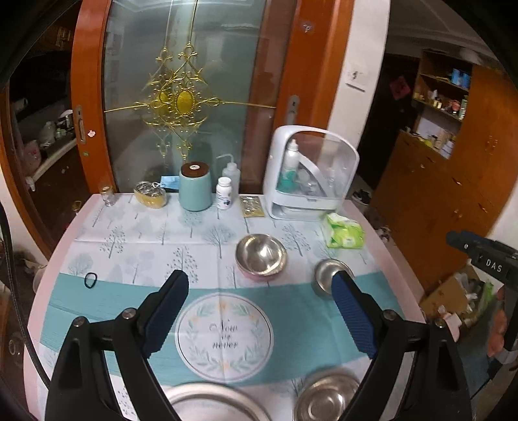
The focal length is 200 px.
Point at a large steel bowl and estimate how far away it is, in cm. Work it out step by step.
Location: (261, 256)
Edges: (245, 236), (275, 275)
Size in the image = √((275 − 245)² + (275 − 236)²) = 49 px
Real size ≈ 11.6 cm
Depth = focal length × real size / size in the image = 200 × 11.6 / 49 = 47.3 cm
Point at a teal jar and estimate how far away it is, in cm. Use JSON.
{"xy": [195, 187], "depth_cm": 57.0}
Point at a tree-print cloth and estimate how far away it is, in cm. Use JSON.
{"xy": [242, 332], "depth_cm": 36.3}
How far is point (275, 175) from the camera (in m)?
0.548
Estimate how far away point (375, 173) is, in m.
2.551
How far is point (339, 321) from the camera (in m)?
0.401
